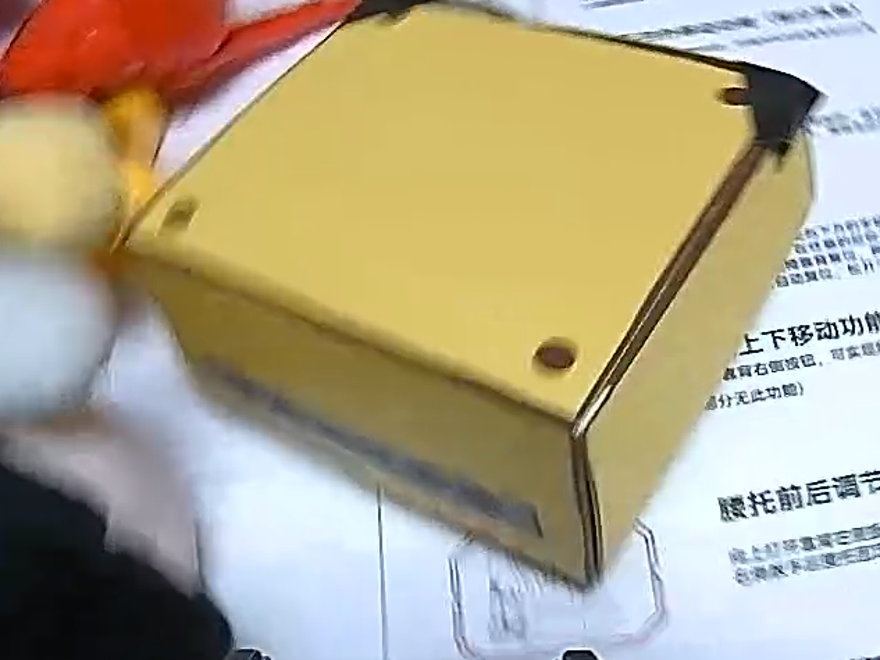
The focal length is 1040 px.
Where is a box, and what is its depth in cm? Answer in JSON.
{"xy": [476, 254], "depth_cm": 17.8}
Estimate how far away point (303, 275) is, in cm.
18.3
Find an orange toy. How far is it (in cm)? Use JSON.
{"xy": [136, 10], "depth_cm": 26.6}
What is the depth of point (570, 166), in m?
0.187
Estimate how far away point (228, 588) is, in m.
0.225
